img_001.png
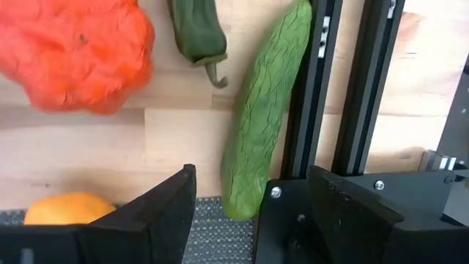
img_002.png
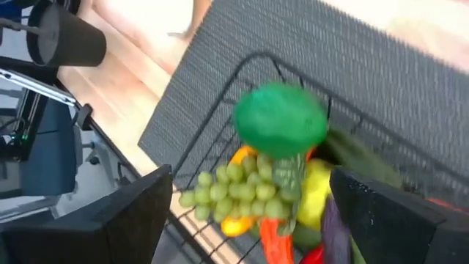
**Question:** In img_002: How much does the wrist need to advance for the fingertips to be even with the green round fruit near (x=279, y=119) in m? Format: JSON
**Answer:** {"value_m": 0.092}

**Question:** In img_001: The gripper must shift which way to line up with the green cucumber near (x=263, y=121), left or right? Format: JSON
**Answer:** {"value": "right"}

